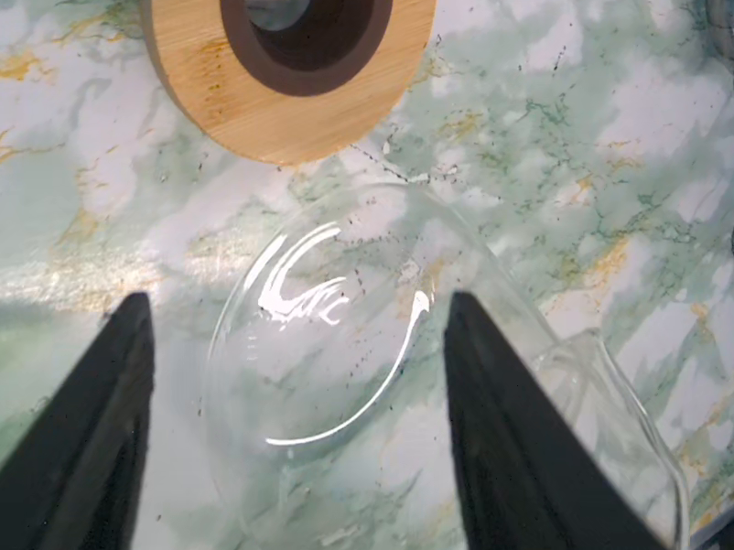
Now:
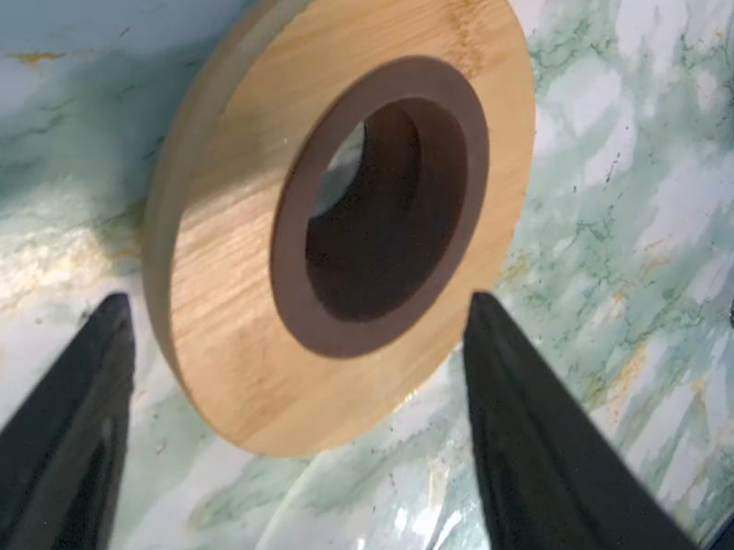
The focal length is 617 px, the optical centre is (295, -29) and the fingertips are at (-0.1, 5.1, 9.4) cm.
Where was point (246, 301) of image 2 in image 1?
[203, 24]
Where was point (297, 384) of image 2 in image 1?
[247, 100]
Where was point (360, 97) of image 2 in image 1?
out of view
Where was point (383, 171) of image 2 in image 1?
out of view
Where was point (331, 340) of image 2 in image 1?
[272, 76]
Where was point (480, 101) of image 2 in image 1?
out of view
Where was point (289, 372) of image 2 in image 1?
[239, 87]
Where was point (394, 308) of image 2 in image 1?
[322, 69]
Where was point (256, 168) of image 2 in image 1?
out of view
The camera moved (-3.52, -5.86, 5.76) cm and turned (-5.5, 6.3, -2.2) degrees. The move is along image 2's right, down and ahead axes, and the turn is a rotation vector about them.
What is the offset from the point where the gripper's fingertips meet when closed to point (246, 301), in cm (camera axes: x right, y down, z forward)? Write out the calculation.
In image 1: (203, 24)
Lens distortion: small
Without the rotation = (203, 24) rotated by (5.5, -6.3, 2.2) degrees = (132, -40)
Disparity in y = -40 - 301 = -341 px
Pixels from centre = -40 - (-29) = -11 px
Depth = (focal length * move down - pixels from centre * move ahead) / disparity = (617 * (-5.86) - (-11) * 5.76) / (-341) = (-3615.62 - (-63.36)) / (-341) = -3552.26 / (-341) = 10.4 cm
Right of the camera: about -0.8 cm
Down from the camera: about 5.2 cm
Offset = (right, down, depth) - fingertips = (-0.8, 5.2, 10.4) - (-0.1, 5.1, 9.4) = (-0.7, 0.1, 1.0) cm
Between the fingers? maybe
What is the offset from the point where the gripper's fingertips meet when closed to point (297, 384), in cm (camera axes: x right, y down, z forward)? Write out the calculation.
In image 1: (247, 100)
Lens distortion: small
Without the rotation = (247, 100) rotated by (5.5, -6.3, 2.2) degrees = (175, 37)
Disparity in y = 37 - 384 = -347 px
Pixels from centre = 37 - (-29) = 66 px
Depth = (focal length * move down - pixels from centre * move ahead) / disparity = (617 * (-5.86) - 66 * 5.76) / (-347) = (-3615.62 - 380.16) / (-347) = -3995.78 / (-347) = 11.5 cm
Right of the camera: about 0.0 cm
Down from the camera: about 7.3 cm
Offset = (right, down, depth) - fingertips = (0.0, 7.3, 11.5) - (-0.1, 5.1, 9.4) = (0.1, 2.2, 2.1) cm
Between the fingers? no
